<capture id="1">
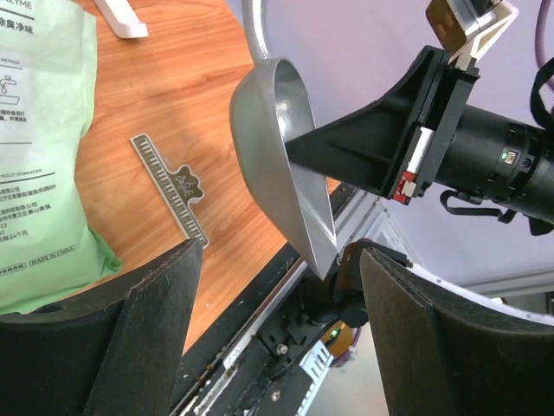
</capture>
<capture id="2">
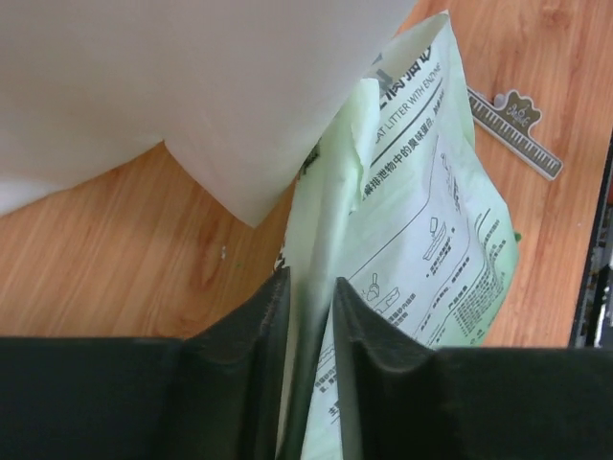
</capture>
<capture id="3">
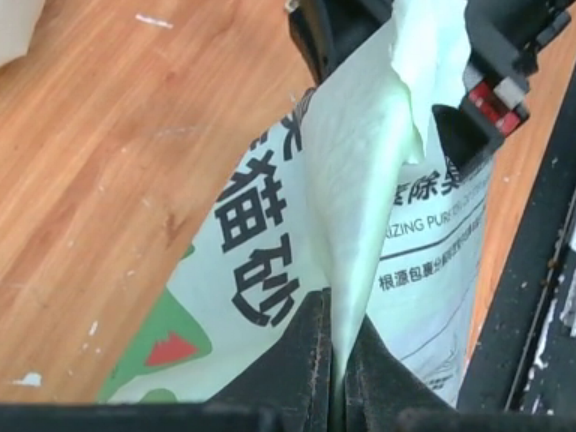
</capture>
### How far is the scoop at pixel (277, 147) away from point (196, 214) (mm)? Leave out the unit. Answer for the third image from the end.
252

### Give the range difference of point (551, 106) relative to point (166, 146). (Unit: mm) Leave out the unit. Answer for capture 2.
129

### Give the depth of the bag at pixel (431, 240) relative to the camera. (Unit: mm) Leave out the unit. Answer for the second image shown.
194

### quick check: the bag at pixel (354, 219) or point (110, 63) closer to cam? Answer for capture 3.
bag at pixel (354, 219)

